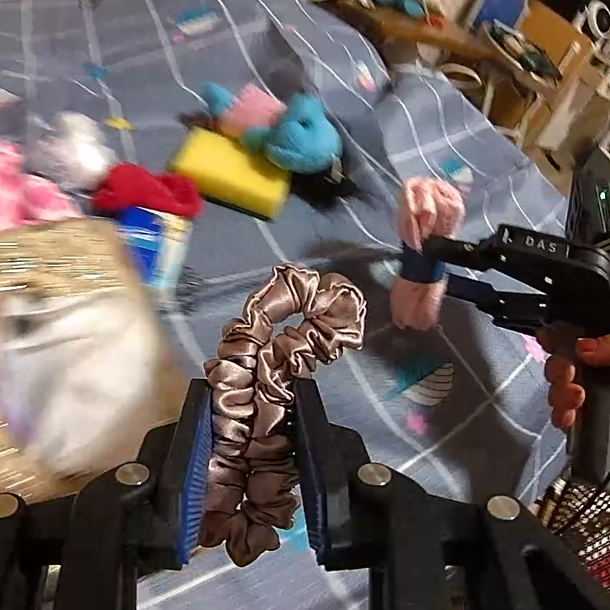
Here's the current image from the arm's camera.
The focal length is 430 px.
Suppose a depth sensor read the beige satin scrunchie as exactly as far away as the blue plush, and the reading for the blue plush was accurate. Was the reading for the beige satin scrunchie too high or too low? too high
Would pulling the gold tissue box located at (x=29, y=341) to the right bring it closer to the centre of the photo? yes
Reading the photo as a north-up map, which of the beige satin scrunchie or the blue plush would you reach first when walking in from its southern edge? the beige satin scrunchie
